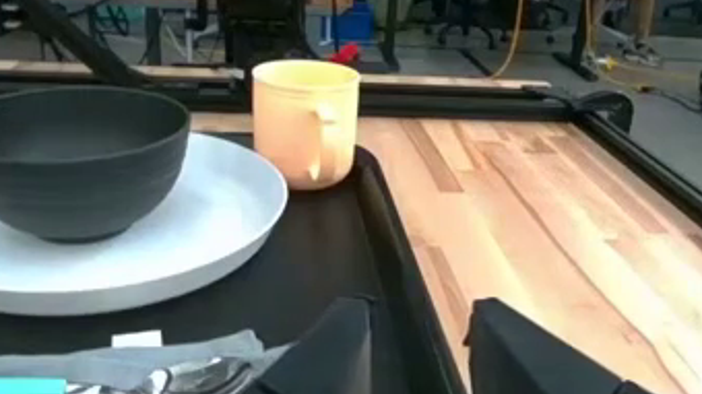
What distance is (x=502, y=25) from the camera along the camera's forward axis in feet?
13.889

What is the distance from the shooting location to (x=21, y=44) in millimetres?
1677

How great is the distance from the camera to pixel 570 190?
581 mm

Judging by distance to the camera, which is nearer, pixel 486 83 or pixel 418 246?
pixel 418 246

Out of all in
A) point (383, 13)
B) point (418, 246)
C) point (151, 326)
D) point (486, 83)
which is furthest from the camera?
point (383, 13)

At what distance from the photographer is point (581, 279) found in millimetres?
445

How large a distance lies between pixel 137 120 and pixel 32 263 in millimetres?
127

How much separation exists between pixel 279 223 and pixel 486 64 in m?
3.689

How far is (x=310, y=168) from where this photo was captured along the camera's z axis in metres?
0.518

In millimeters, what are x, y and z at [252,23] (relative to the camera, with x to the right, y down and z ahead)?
(-98, -174, 687)

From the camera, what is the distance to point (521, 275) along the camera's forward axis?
0.447m

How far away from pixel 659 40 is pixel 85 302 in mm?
5054

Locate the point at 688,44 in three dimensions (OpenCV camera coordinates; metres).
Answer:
(2.375, -1.072, 4.685)

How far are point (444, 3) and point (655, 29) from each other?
164.3 cm

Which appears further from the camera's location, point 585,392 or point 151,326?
point 151,326

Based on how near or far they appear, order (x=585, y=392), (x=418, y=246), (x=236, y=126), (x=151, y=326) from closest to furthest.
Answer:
(x=585, y=392), (x=151, y=326), (x=418, y=246), (x=236, y=126)

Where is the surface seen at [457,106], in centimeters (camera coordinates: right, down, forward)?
(12.0, -10.1, 75.7)

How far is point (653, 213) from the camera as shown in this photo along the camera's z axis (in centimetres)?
54.9

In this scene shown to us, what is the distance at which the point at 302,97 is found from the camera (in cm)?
50.1

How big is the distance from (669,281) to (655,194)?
0.520 feet

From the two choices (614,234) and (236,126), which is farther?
(236,126)

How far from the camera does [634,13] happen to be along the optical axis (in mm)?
4267

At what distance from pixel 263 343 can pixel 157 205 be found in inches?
6.71
